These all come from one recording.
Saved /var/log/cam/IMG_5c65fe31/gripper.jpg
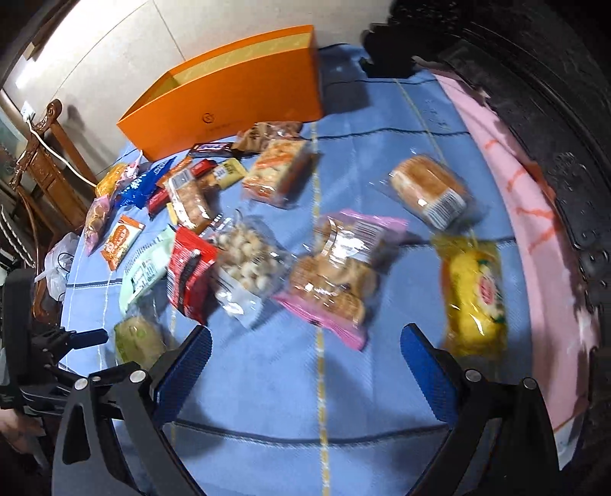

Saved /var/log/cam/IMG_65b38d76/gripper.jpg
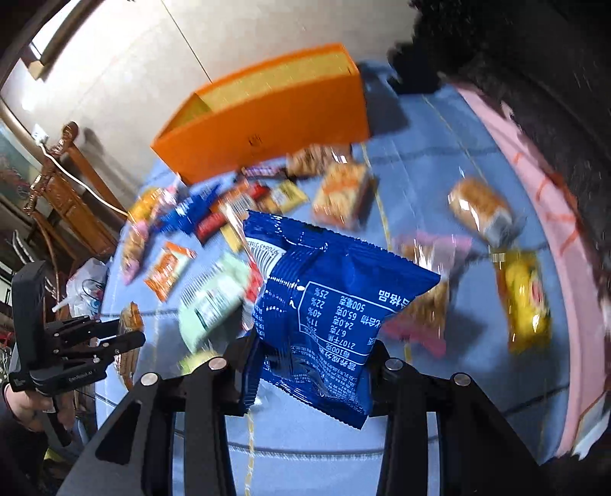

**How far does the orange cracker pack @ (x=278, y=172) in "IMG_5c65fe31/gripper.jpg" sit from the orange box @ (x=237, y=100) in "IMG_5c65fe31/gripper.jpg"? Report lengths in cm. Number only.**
14.2

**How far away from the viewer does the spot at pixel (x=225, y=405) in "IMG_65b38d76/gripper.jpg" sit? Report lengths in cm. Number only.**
6.4

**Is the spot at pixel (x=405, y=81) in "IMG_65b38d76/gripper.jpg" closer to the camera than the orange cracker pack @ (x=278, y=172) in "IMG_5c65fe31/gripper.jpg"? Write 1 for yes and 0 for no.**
0

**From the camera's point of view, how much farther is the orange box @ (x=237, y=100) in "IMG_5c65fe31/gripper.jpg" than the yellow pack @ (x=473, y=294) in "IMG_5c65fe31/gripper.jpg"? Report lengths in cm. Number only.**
11.1

